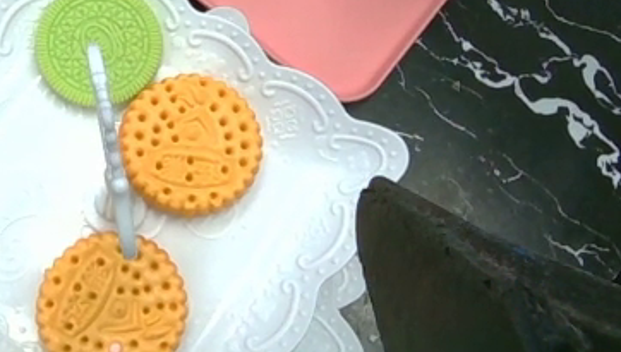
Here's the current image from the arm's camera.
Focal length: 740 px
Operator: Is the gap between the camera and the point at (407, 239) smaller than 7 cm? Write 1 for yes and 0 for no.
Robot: 0
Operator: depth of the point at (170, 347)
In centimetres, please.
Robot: 23.2 cm.
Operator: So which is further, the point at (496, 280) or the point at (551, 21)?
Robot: The point at (551, 21).
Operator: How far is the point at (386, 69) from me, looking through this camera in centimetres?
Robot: 54.9 cm.
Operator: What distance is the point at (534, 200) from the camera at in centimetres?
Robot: 56.6 cm.
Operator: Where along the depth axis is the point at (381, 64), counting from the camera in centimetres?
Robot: 55.1 cm.
